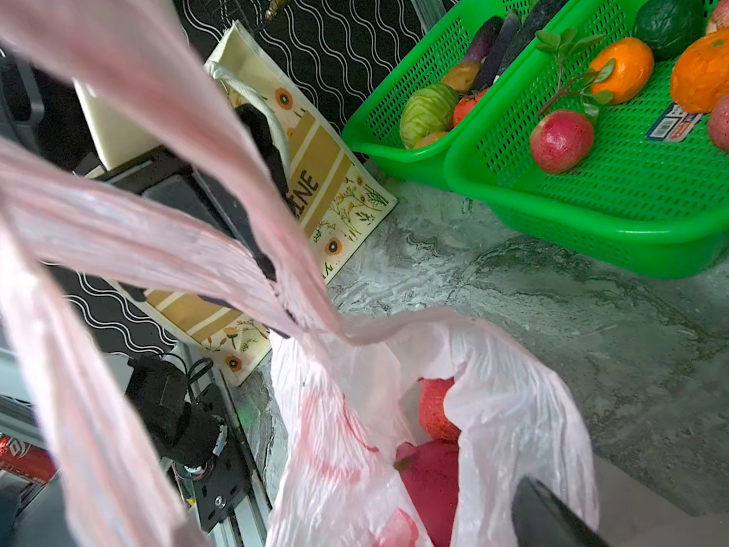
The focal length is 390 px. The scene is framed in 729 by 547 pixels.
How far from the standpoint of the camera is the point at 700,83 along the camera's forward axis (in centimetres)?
37.1

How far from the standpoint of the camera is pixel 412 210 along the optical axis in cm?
57.4

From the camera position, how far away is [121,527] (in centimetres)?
6.6

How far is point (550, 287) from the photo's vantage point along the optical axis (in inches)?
14.99

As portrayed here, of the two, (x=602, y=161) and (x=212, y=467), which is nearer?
(x=602, y=161)

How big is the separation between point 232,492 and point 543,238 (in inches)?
16.94

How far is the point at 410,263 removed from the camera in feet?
1.67

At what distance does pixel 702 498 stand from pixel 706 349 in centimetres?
9.7

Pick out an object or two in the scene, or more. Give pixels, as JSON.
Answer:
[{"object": "handle strip", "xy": [82, 404]}]

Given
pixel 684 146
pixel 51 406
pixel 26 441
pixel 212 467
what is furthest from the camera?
pixel 26 441

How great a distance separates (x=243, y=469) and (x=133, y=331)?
38.1 cm

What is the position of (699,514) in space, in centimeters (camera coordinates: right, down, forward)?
(20.0, 13.5, 23.7)

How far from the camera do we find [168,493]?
7.4 cm

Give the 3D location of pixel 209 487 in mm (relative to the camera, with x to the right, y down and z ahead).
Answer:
(-188, 243, 449)

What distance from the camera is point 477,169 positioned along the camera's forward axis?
1.434 feet

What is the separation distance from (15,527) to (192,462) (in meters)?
0.48

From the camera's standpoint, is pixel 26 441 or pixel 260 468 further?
pixel 26 441

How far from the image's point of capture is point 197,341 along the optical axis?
0.51 m
